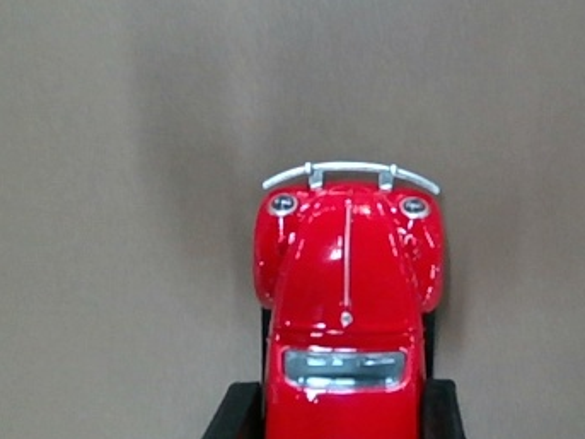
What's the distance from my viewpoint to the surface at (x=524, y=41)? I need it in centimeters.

15.6 cm

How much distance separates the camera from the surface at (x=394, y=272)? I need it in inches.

5.6 in

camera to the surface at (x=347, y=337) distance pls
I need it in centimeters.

14.0 cm

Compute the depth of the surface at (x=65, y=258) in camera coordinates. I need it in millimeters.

180 mm

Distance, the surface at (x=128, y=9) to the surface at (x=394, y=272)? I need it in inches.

3.6 in

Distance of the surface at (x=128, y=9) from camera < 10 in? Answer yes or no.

yes

